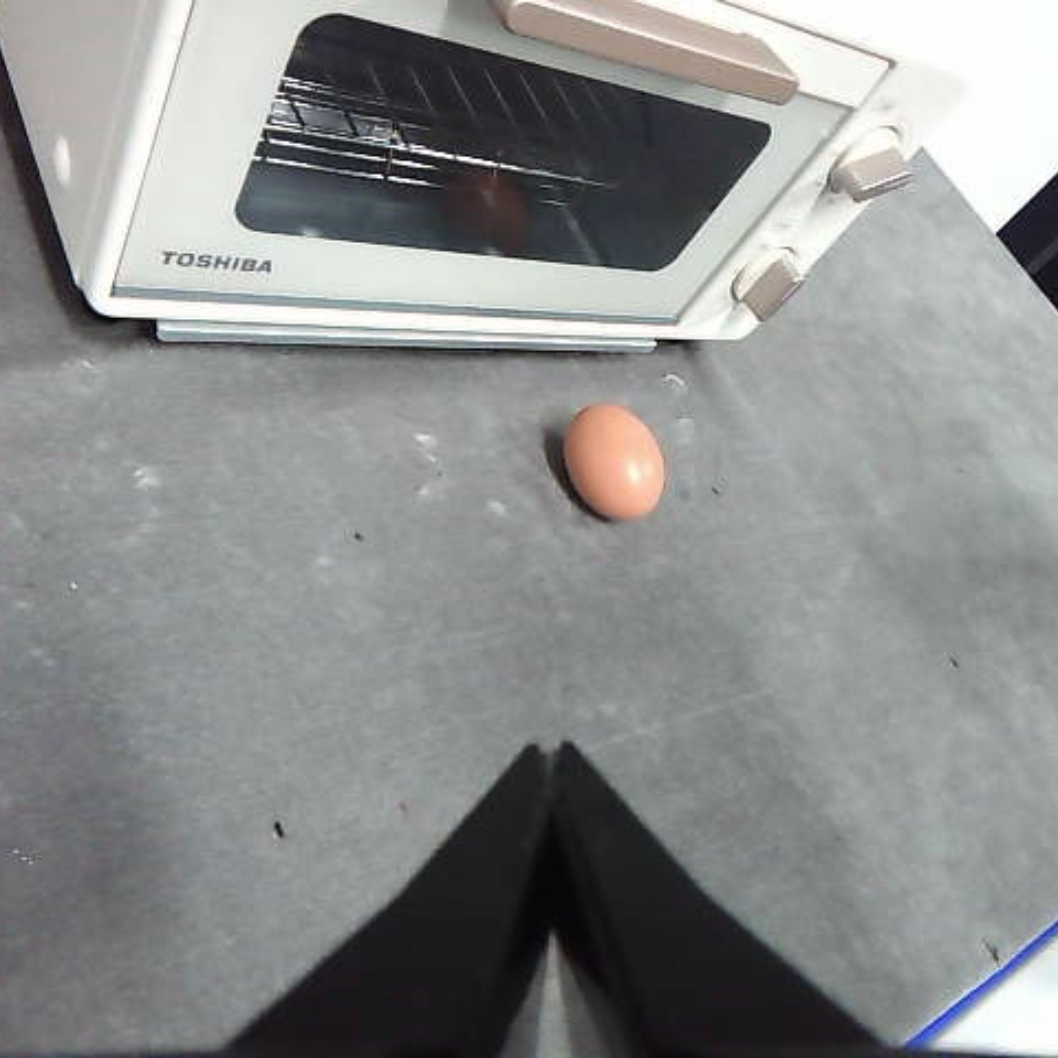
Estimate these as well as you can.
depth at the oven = 37.9 centimetres
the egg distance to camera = 45.9 centimetres
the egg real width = 4.8 centimetres
